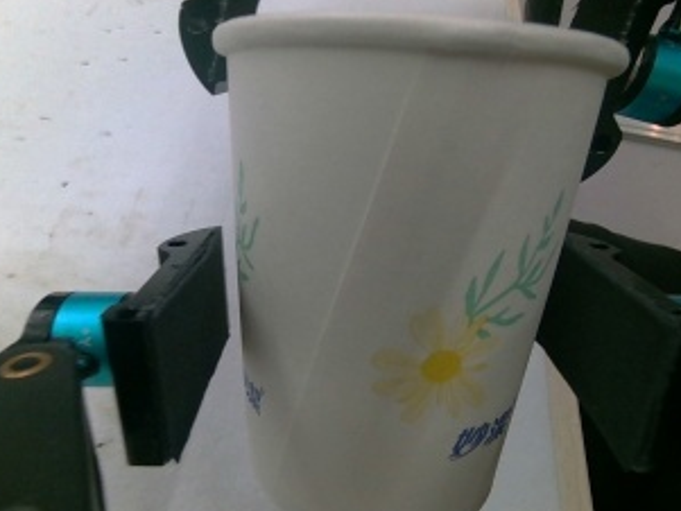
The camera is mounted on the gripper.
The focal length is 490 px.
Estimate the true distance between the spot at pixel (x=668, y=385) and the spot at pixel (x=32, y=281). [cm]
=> 19.8 cm
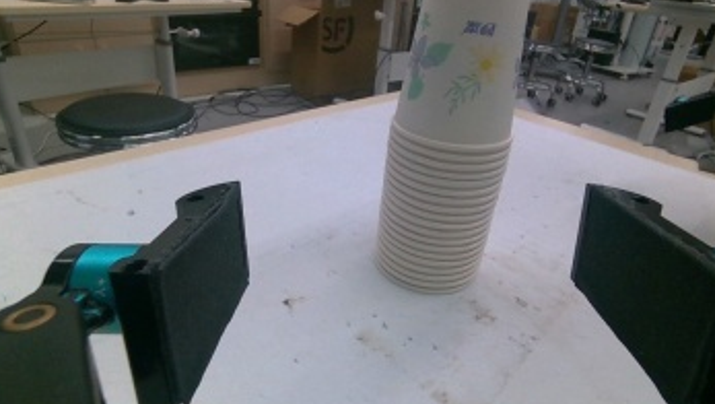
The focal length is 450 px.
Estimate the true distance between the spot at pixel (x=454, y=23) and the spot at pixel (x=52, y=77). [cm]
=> 184.3 cm
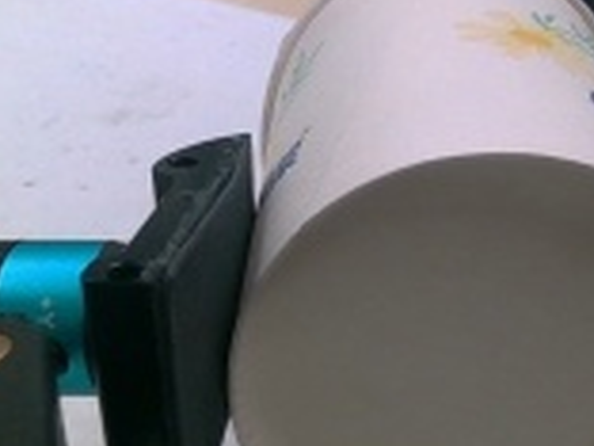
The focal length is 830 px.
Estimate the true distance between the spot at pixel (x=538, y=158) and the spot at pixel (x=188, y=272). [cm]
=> 3.3 cm
